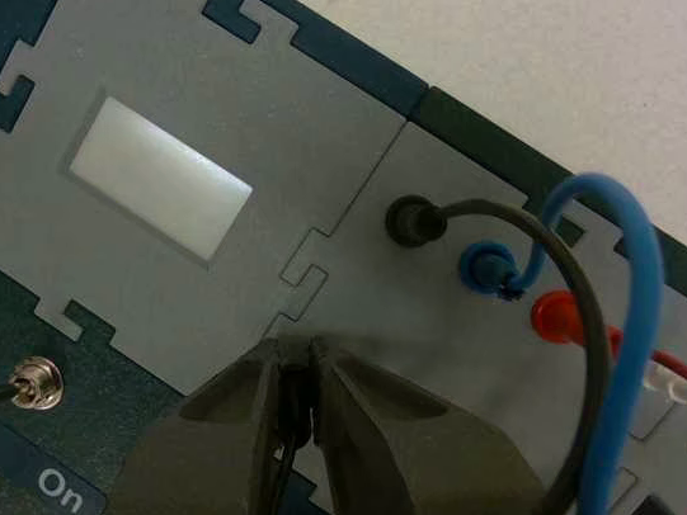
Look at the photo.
So how far away from us is the red plug @ (559,319) in this picture? -> Roughly 14.8 cm.
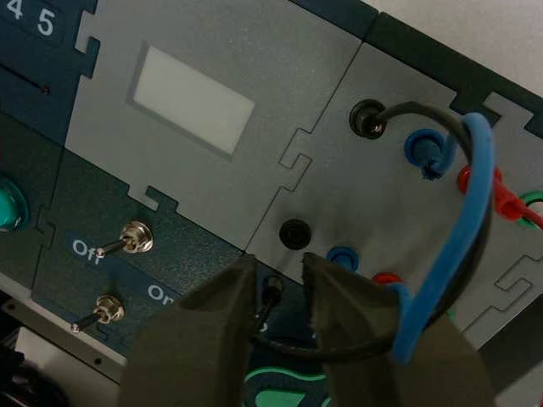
So how far away from us is point (435,33) in this picture? -> Roughly 12.2 cm.
